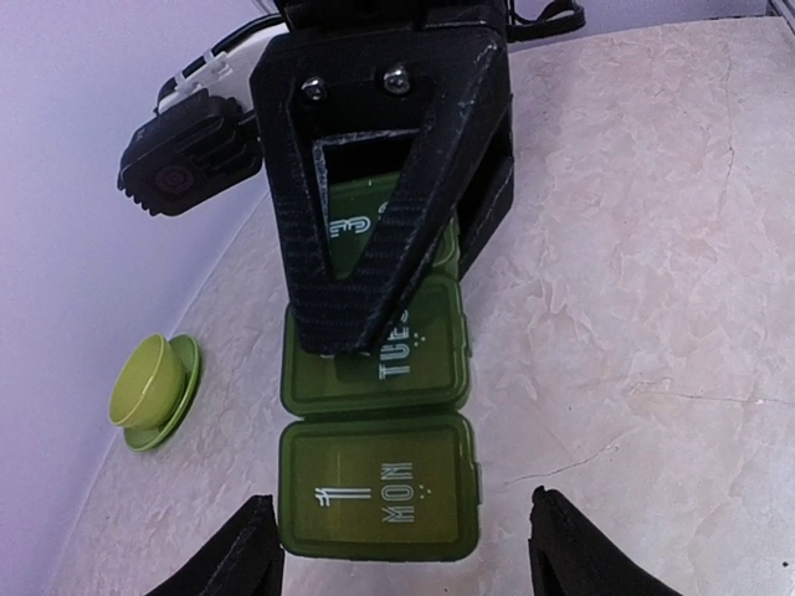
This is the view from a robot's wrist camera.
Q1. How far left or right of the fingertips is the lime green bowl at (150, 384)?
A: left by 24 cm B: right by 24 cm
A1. A

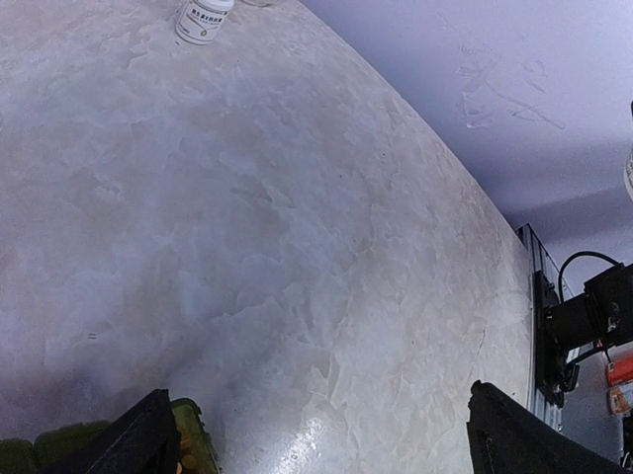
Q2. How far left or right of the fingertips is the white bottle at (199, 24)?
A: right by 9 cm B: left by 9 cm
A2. B

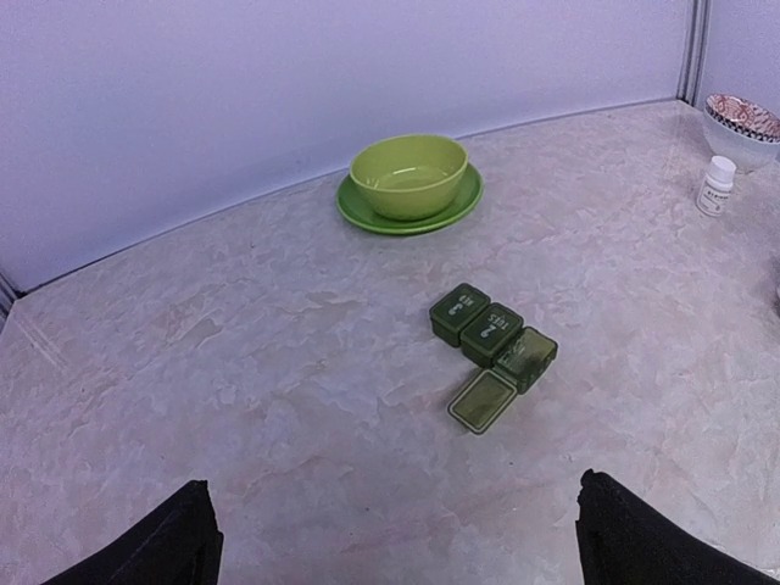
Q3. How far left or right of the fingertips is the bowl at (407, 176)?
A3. Right by 2 cm

